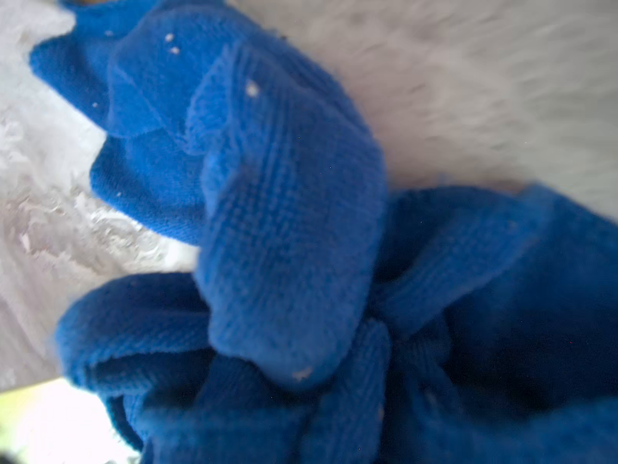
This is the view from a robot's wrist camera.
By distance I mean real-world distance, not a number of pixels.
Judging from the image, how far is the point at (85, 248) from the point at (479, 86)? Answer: 0.250 m.
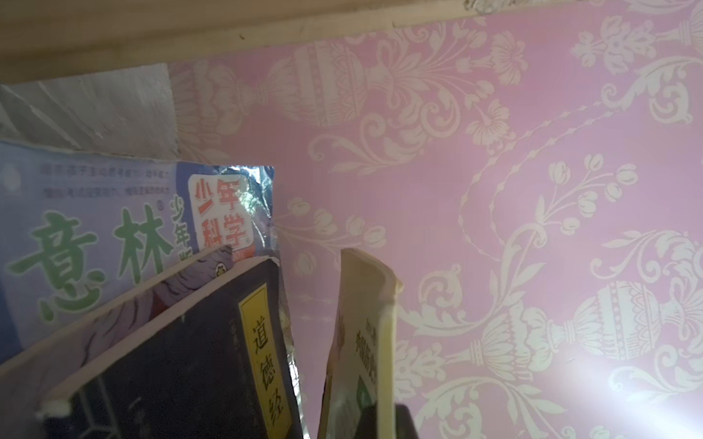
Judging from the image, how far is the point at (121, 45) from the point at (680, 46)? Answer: 0.493 m.
